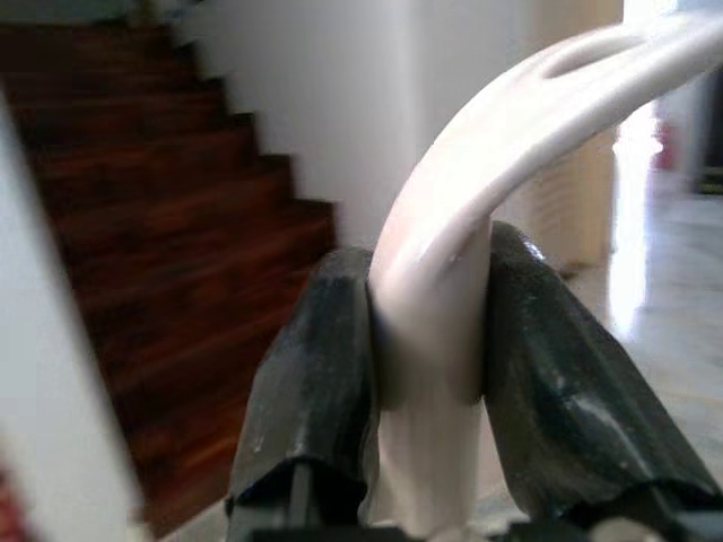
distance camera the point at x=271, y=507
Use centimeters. 8.0
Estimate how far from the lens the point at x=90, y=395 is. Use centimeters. 88.6
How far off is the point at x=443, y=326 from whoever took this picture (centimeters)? 6.8
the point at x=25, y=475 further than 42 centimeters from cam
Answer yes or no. yes
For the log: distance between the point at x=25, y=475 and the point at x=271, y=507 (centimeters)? 99.7
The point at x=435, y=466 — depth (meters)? 0.087
